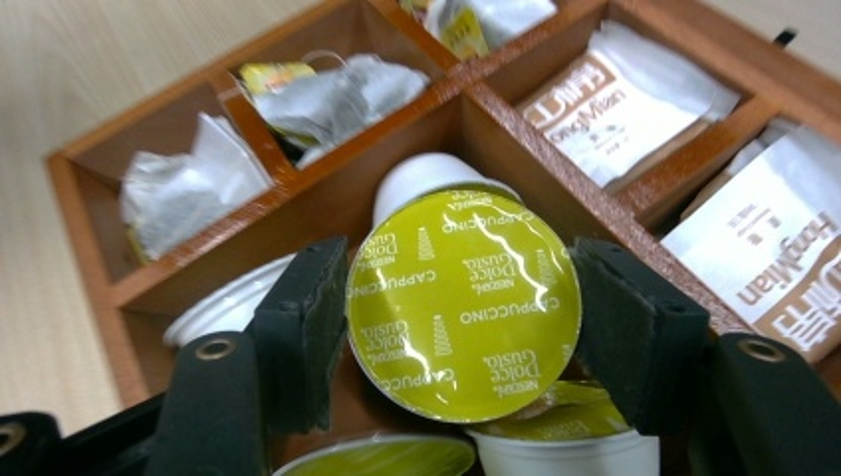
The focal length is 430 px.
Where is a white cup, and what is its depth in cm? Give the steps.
Position in the image: (623, 453)
Edges: (479, 453), (657, 453)
Size in pixels = 657 - 479 = 178 px
Physical size ≈ 3.9 cm
Depth = focal length × physical size / size in pixels = 430 × 3.9 / 178 = 9.4 cm
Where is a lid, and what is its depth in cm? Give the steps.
Position in the image: (465, 298)
Edges: (348, 306), (580, 306)
Size in pixels = 580 - 348 = 232 px
Physical size ≈ 4.6 cm
Depth = focal length × physical size / size in pixels = 430 × 4.6 / 232 = 8.5 cm
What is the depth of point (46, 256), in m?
0.188
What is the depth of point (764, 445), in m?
0.047
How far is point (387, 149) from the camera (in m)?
0.134
